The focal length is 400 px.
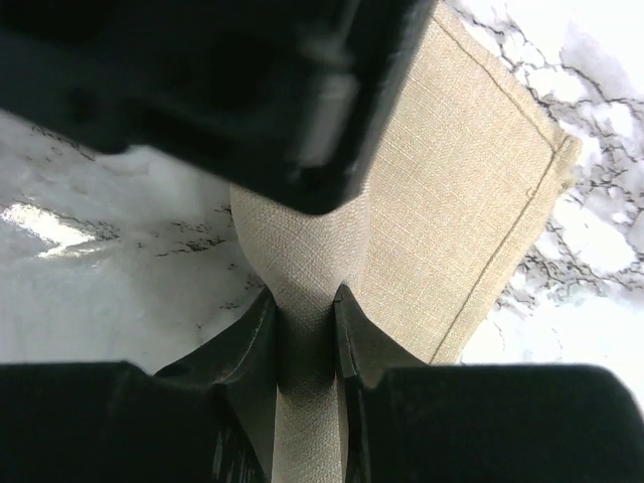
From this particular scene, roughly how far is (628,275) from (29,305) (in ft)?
0.956

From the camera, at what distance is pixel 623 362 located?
0.241 metres

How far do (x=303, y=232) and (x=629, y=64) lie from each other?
19.4 centimetres

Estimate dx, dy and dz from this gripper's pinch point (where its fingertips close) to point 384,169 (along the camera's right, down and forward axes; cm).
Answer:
(3.1, -5.0, 1.4)

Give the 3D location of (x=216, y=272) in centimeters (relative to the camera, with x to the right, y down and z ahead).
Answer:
(-4.1, 1.1, 15.0)

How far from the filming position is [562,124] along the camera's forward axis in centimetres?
18.8

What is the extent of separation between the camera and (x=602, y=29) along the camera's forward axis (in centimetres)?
18.4

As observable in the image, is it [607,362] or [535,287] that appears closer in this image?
[535,287]

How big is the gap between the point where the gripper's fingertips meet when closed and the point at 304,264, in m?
0.030

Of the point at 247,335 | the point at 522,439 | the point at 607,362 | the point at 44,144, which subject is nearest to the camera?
the point at 522,439

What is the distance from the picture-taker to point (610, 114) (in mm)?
197

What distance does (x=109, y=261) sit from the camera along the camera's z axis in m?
0.137

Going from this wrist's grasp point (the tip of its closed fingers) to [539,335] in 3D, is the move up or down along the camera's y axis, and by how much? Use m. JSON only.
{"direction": "down", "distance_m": 0.030}

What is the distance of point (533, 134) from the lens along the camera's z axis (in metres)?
0.184

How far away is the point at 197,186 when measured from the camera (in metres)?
0.142

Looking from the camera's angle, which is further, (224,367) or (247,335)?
(247,335)

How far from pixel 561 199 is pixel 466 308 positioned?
0.074 m

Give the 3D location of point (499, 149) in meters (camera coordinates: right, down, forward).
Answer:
(0.080, -0.043, 0.179)

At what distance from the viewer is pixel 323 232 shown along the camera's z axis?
0.123 metres

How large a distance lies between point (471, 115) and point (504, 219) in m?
0.053

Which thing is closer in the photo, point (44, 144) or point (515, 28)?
point (44, 144)

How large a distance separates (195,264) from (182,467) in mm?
99

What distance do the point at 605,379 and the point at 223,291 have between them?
13.5 cm

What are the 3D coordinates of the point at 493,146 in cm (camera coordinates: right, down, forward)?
(7.6, -4.4, 17.8)

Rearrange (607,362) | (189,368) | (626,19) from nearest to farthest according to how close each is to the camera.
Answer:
(189,368) → (626,19) → (607,362)

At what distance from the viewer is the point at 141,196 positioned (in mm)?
136

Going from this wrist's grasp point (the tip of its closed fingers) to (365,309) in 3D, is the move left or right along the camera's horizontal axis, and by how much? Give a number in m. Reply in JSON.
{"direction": "right", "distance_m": 0.024}
